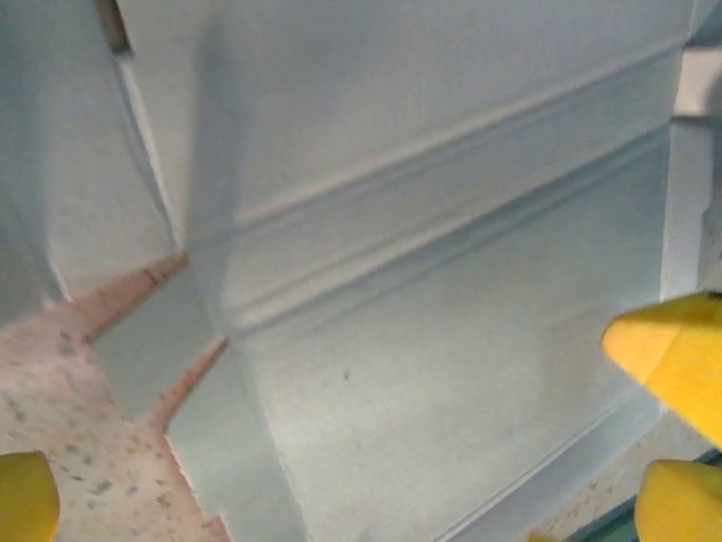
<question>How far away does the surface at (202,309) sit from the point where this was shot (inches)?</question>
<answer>Roughly 5.7 in</answer>
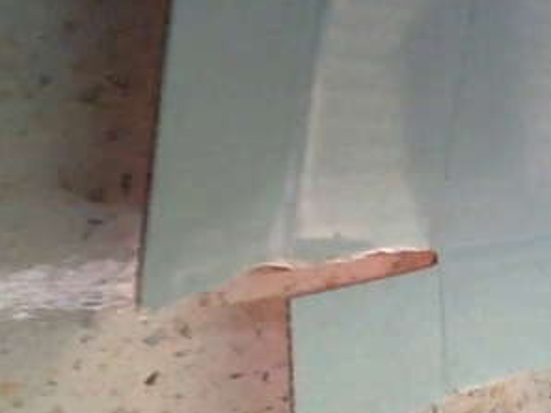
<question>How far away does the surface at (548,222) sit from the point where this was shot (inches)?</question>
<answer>Roughly 5.8 in</answer>
